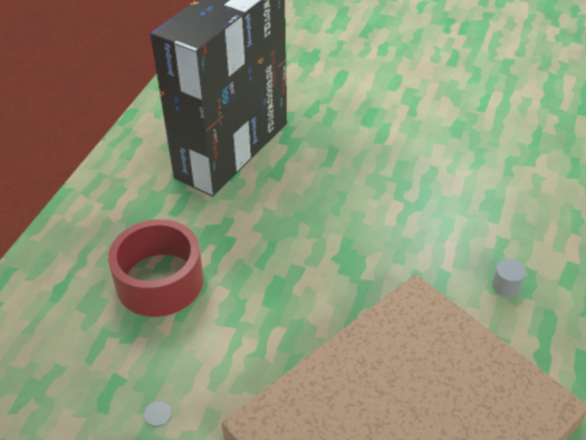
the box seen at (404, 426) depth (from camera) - 67.0 centimeters.
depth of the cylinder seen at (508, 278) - 78.5 centimeters.
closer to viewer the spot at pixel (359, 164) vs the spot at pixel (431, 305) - The spot at pixel (431, 305).
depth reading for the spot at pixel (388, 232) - 86.7 centimeters.
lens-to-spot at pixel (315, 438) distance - 66.3 centimeters.
